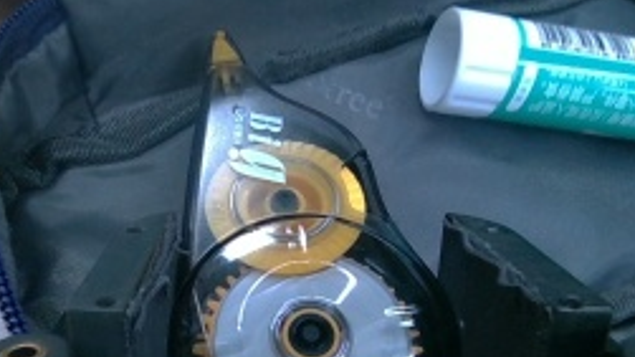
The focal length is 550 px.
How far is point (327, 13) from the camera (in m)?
0.14
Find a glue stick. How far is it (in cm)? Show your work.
Pixel: (590, 77)
Edge pixels: (601, 134), (615, 34)
Span in the image = sqrt((615 - 601)^2 + (134 - 34)^2) = 101 px
Real span: about 2.4 cm
Distance from the camera = focal length * real span / span in the image = 550 * 2.4 / 101 = 13.1 cm
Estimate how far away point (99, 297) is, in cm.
7.4
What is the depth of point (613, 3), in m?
0.17
